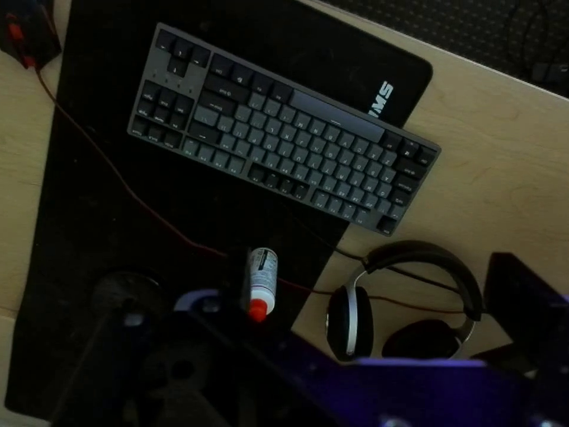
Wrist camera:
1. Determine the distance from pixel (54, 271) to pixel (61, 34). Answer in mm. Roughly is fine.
346
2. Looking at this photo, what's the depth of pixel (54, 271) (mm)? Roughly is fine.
663
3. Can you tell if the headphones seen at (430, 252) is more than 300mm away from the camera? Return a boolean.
true
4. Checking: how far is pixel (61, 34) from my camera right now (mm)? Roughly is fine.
503
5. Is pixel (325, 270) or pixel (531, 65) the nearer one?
pixel (325, 270)
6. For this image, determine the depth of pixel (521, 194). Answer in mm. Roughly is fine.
573
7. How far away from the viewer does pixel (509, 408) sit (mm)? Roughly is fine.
82
